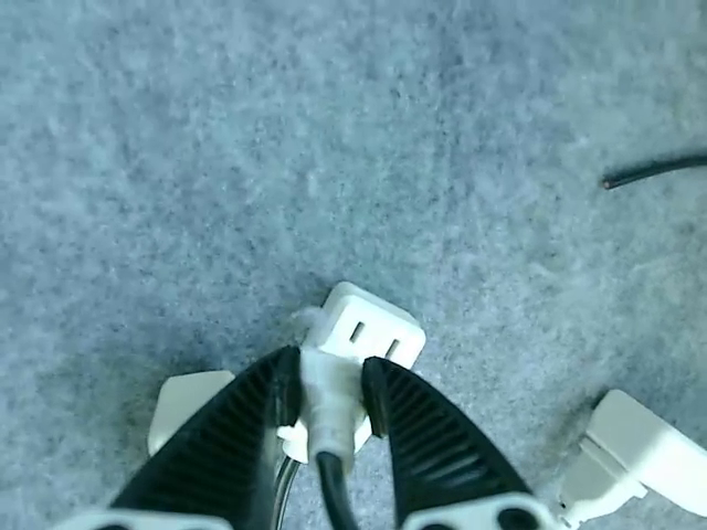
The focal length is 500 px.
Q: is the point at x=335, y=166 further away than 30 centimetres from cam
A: Nope
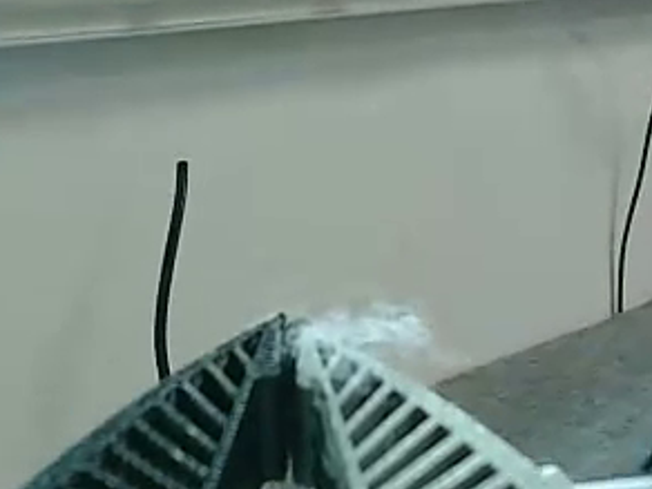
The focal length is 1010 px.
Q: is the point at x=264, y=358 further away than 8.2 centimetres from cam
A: Yep
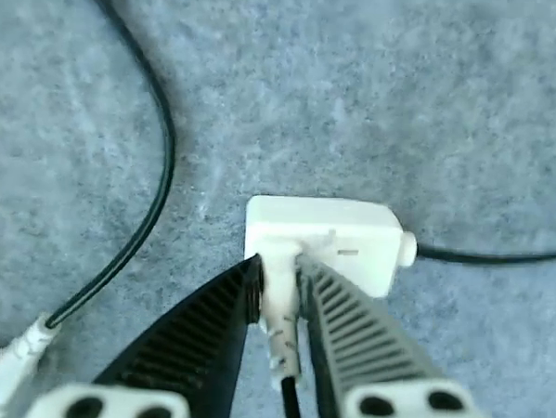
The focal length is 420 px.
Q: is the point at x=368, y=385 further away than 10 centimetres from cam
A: Nope
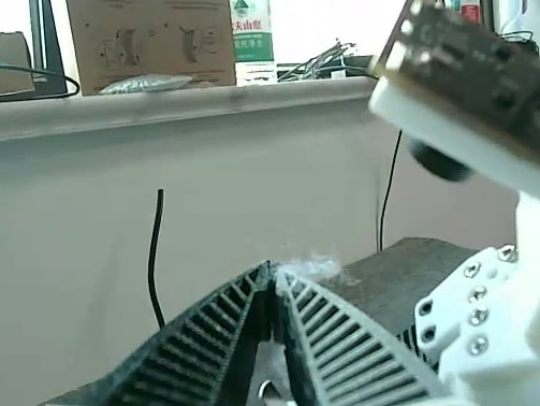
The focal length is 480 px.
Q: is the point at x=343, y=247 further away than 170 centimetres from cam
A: Nope
